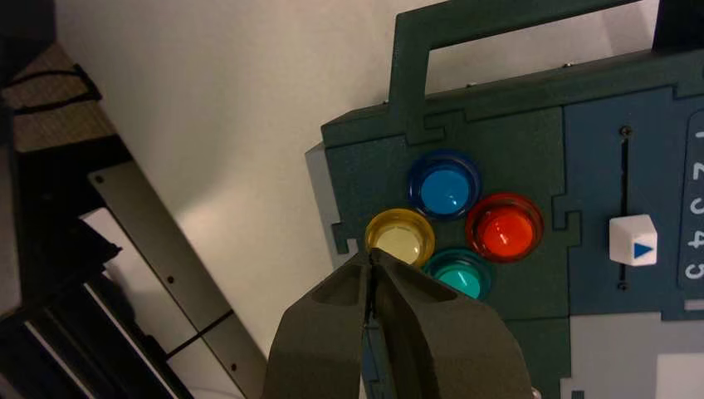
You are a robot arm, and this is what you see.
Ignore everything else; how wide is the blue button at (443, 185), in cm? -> 3.1 cm wide.
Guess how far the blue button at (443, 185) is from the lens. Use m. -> About 0.148 m.
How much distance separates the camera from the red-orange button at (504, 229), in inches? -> It's 5.8 in away.
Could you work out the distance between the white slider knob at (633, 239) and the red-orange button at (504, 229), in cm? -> Around 4.7 cm.
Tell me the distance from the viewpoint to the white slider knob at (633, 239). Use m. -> The white slider knob at (633, 239) sits about 0.135 m away.
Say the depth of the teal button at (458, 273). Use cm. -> About 16.0 cm.
